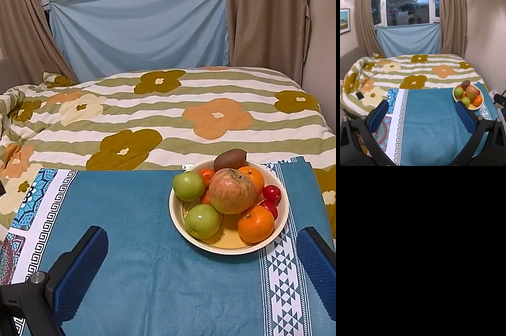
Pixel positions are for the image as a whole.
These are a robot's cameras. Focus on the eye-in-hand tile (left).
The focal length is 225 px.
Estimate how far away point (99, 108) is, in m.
1.030
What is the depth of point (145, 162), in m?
0.729
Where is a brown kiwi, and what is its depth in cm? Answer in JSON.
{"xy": [229, 158], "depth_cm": 39.3}
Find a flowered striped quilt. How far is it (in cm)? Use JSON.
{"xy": [164, 120], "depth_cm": 90.5}
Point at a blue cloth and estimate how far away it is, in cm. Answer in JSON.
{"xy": [164, 282], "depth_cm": 30.2}
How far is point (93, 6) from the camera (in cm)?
113.4
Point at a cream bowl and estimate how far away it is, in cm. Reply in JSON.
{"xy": [281, 221], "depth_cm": 32.9}
